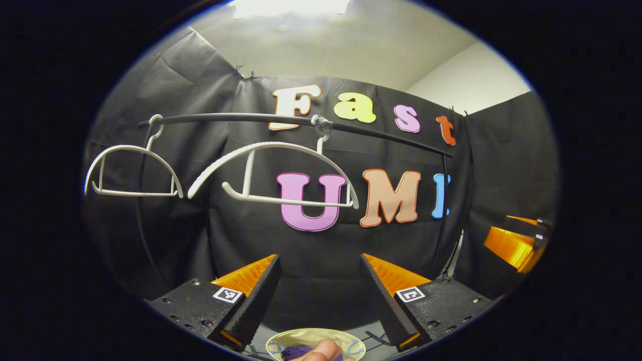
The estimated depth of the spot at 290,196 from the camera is 66.8 centimetres.
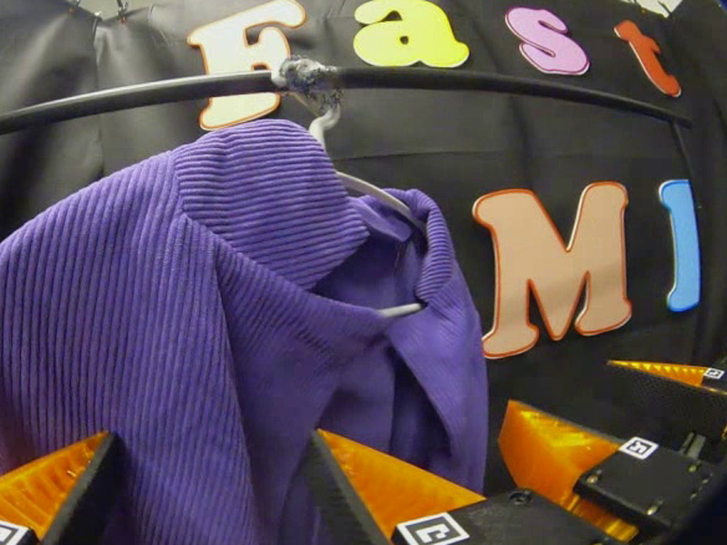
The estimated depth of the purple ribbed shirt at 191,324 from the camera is 11.7 centimetres.
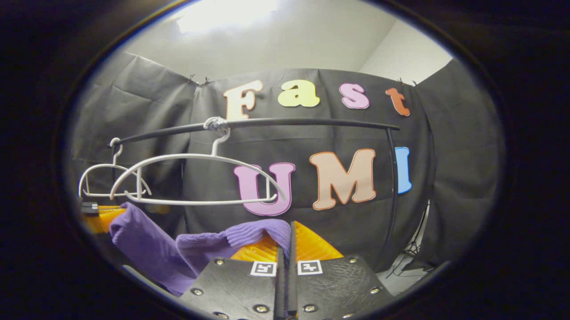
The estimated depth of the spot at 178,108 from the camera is 61.9 centimetres.
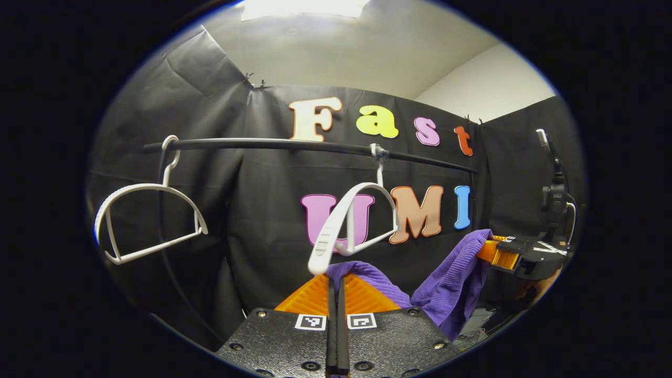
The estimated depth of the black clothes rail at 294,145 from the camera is 23.7 centimetres.
